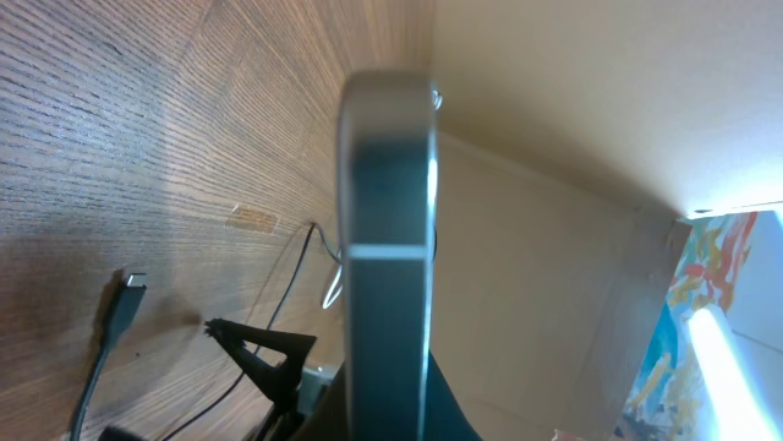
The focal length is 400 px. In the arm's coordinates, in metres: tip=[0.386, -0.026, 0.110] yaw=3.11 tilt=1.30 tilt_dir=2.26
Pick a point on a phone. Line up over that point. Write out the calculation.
Phone: at (389, 246)
Where the gripper would land: left of the image
Gap right in the image ≈ 0.015 m
Gap up in the image ≈ 0.050 m
Image right, in the arm's axes = (cos(yaw), sin(yaw)) = (cos(3.11), sin(3.11)) = (-1.000, 0.032)
Image up, in the arm's axes = (-sin(yaw), cos(yaw)) = (-0.032, -1.000)
Move = gap right · image right + gap up · image up = 0.015 · (-1.000, 0.032) + 0.050 · (-0.032, -1.000) = (-0.017, -0.050) m
New position = tip + move = (0.386, -0.026) + (-0.017, -0.050) = (0.369, -0.076) m
Length of the move = √((-0.017)² + (-0.050)²) = 0.053 m
Lined up already (within 0.02 m)? 0.053 ≥ 0.02, so no
